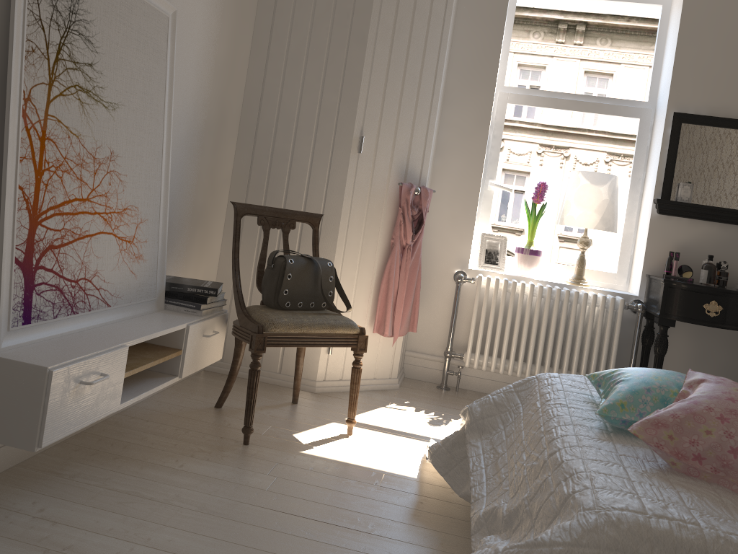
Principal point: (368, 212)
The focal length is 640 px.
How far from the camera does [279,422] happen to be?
8.82 ft

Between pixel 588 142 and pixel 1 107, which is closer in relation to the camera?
pixel 1 107

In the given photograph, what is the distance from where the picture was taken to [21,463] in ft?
6.50

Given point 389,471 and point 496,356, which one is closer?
point 389,471

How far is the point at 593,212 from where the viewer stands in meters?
3.53

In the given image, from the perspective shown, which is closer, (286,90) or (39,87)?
(39,87)

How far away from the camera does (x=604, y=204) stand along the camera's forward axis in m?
3.54

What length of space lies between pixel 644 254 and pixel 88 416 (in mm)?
2952

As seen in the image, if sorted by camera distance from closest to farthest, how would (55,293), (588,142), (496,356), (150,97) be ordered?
(55,293)
(150,97)
(496,356)
(588,142)

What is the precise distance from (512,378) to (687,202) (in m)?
1.37

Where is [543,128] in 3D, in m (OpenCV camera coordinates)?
(1.07, -0.52, 3.91)

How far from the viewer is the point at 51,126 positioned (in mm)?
1789

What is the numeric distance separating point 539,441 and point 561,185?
2549 millimetres

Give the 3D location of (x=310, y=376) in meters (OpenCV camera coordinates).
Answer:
(-0.30, 0.82, 3.20)

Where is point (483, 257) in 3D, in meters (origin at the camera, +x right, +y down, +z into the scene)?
(0.67, 0.26, 3.74)

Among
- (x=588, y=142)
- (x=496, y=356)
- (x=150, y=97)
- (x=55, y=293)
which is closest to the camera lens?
(x=55, y=293)

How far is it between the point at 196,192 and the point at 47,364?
1.44 m

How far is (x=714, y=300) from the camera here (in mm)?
3085

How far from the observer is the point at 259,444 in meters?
2.42

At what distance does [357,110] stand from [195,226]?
0.97m

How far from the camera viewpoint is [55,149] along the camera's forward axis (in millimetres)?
1810

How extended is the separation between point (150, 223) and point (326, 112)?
1193 millimetres

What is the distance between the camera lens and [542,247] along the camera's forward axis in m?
3.90
